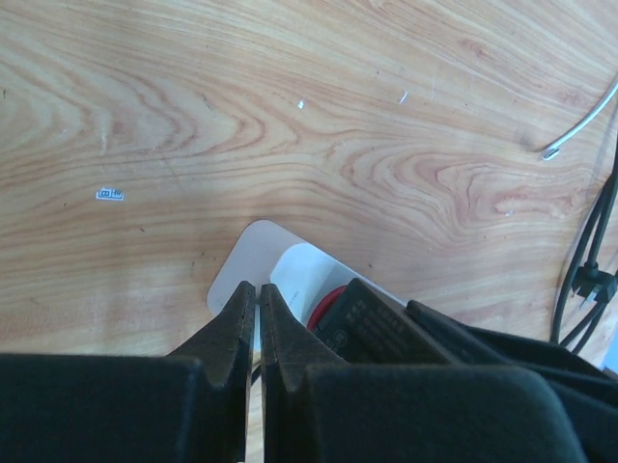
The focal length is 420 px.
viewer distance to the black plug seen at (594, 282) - 42 cm
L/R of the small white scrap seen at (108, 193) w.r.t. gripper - left
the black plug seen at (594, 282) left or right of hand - right
